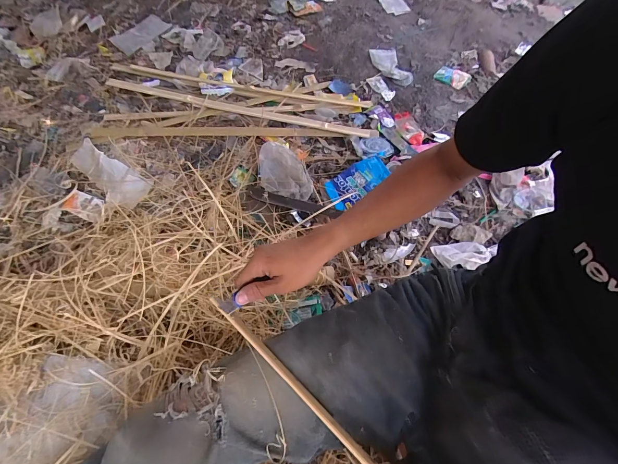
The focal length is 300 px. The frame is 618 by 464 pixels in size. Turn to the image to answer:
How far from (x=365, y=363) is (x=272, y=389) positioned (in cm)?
12.1

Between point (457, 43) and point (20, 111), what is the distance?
1639 mm

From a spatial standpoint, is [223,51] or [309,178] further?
[223,51]

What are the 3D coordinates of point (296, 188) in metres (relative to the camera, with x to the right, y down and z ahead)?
(-0.035, -0.125, 0.865)

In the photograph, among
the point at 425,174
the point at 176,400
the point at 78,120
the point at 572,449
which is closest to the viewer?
the point at 572,449

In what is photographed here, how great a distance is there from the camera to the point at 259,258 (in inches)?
16.07

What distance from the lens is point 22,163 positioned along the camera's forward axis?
0.86m

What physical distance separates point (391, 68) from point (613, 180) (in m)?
0.95

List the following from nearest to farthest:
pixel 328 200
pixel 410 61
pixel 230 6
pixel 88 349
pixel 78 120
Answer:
pixel 88 349 → pixel 328 200 → pixel 78 120 → pixel 410 61 → pixel 230 6

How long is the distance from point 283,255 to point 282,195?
1.555 ft

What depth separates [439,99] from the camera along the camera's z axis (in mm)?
1099

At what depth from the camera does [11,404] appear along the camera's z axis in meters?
0.47

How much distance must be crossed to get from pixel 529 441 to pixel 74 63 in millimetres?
1553

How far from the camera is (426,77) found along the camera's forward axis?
3.793ft

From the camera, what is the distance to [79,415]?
481 millimetres

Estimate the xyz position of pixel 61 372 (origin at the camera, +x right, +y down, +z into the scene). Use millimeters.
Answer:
(-409, 232, 499)

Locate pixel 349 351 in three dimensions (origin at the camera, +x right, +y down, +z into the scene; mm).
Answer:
(52, 151, 383)

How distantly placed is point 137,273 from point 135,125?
591 mm

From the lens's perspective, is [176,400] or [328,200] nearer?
[176,400]

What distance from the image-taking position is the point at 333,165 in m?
0.92

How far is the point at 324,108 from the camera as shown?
1.04 meters

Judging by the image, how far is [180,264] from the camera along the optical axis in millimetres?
634

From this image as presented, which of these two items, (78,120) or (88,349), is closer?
(88,349)
